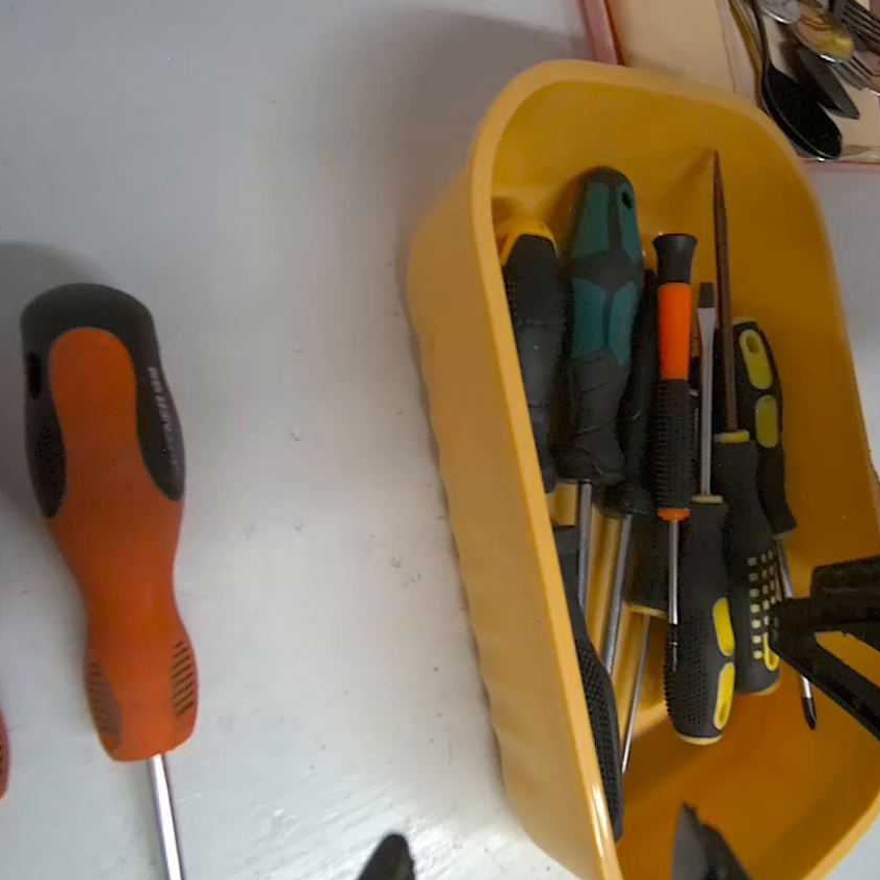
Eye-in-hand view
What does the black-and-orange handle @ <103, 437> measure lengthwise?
3.9in

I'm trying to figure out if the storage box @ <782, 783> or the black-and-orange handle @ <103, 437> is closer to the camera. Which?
the black-and-orange handle

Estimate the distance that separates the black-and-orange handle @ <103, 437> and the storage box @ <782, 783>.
9.6in

